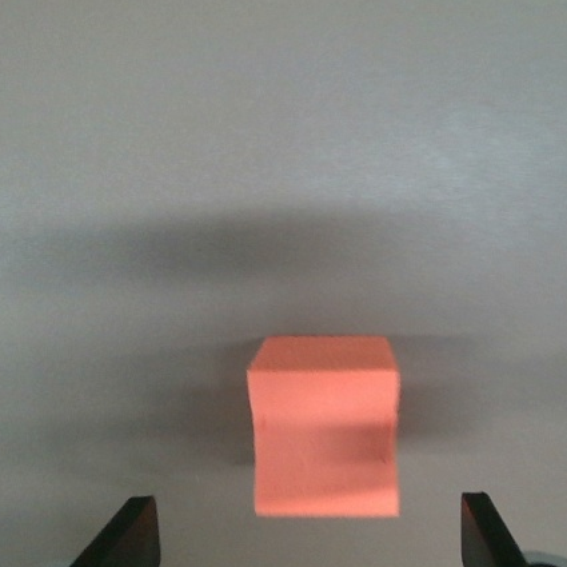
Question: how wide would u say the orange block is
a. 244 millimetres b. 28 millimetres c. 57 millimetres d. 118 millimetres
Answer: c

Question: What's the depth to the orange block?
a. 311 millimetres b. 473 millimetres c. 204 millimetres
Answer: c

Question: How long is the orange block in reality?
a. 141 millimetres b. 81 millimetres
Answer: b

